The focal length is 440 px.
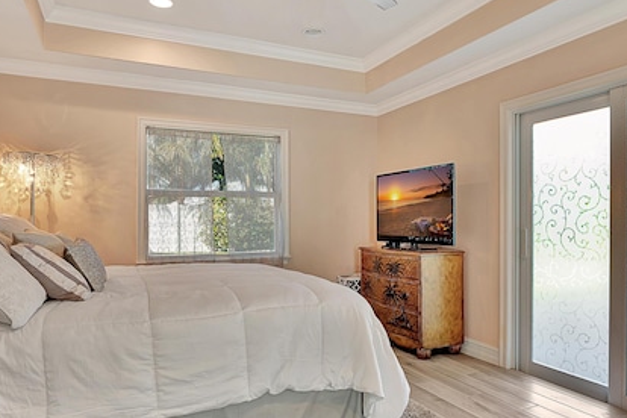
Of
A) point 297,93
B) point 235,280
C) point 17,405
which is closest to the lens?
point 17,405

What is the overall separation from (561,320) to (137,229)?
3.56 m

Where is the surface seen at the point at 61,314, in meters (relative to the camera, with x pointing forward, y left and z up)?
(1.71, 1.00, -0.42)

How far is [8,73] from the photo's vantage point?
3.63 meters

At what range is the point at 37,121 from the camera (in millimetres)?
3706

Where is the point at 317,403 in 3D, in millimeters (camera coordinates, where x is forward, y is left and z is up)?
(2128, -20, -980)

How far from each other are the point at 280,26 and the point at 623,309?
322cm

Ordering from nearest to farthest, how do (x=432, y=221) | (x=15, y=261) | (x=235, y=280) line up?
(x=15, y=261), (x=235, y=280), (x=432, y=221)

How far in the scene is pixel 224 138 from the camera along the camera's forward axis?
4.39 metres

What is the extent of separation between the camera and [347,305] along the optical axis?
215cm

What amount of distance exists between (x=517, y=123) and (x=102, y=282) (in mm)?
3118

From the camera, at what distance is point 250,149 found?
450cm

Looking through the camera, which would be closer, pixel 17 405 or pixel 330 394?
pixel 17 405

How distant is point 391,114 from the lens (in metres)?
4.84

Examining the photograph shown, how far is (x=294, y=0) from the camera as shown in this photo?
3.29 m

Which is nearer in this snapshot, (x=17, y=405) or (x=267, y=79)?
(x=17, y=405)

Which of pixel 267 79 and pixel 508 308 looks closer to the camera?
pixel 508 308

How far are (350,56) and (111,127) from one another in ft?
7.64

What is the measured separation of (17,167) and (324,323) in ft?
9.48

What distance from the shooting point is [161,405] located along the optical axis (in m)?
1.74

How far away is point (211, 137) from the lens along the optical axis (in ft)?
14.2

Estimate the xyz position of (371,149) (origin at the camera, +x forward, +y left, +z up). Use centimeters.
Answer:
(504, -67, 68)

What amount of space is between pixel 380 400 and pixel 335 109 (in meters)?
3.39
